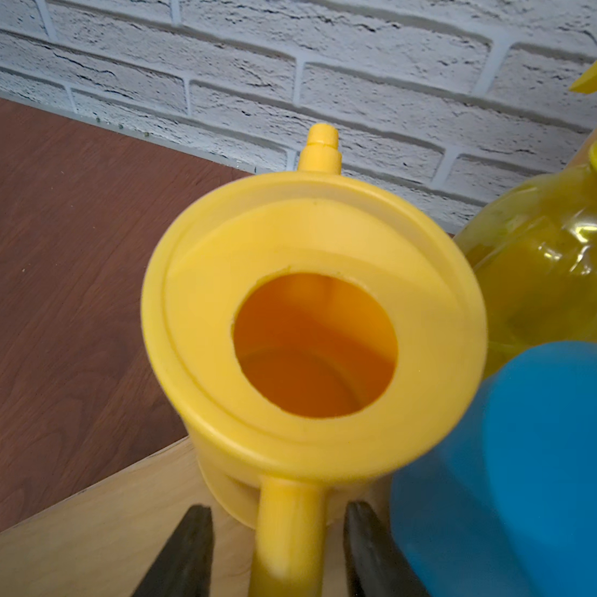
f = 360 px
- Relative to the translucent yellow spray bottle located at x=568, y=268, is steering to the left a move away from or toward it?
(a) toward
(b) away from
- (b)
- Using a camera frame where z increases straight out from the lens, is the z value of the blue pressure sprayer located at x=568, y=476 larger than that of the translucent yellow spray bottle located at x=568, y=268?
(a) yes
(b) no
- (b)
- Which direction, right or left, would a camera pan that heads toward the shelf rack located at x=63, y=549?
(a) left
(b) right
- (a)
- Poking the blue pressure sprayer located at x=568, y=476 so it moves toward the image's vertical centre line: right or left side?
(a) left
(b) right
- (b)
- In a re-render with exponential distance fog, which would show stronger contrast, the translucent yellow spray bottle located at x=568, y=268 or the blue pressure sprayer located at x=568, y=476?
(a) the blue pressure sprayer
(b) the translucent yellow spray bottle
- (a)
